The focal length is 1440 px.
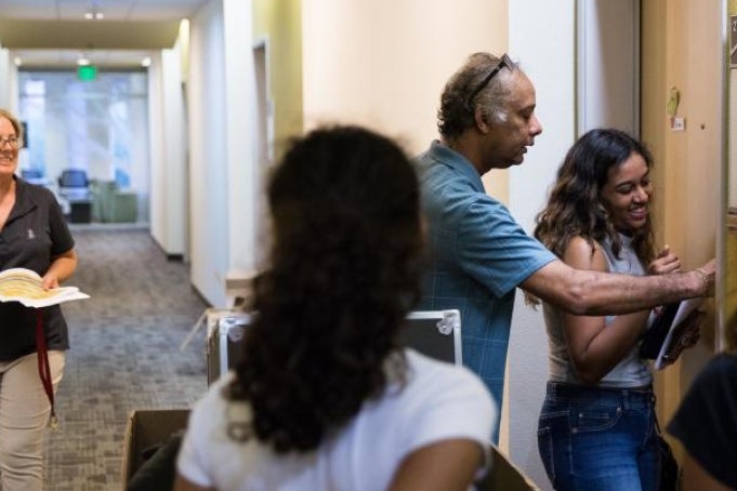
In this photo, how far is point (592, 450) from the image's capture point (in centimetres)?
288

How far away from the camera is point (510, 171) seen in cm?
376

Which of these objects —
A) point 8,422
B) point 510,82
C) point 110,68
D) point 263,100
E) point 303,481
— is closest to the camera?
point 303,481

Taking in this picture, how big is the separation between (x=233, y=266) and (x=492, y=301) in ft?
28.5

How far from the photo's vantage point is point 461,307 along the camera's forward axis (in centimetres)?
264

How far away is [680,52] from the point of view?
3347mm

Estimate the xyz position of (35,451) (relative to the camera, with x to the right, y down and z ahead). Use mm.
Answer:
(-992, 615, 4310)

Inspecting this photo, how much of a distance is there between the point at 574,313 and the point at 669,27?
43.4 inches

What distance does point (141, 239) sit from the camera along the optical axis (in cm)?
2194

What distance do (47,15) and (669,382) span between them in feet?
41.3

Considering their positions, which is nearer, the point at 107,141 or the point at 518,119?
the point at 518,119

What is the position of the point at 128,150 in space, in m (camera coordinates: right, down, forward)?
(-4.73, -1.86, 28.60)

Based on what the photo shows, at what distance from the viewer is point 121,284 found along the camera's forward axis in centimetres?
1486

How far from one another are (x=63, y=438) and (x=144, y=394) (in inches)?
44.6

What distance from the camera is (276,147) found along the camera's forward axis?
1461mm

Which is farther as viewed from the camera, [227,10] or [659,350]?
[227,10]

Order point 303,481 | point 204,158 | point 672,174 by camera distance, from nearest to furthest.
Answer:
1. point 303,481
2. point 672,174
3. point 204,158

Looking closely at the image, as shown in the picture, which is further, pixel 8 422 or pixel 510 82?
pixel 8 422

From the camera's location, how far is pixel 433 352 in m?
2.35

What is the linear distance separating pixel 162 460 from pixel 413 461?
0.72 metres

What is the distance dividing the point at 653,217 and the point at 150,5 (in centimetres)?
1104

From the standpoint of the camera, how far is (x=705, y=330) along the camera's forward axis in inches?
124

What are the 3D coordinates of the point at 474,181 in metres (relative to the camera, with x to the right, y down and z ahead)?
(0.20, -0.12, 2.72)
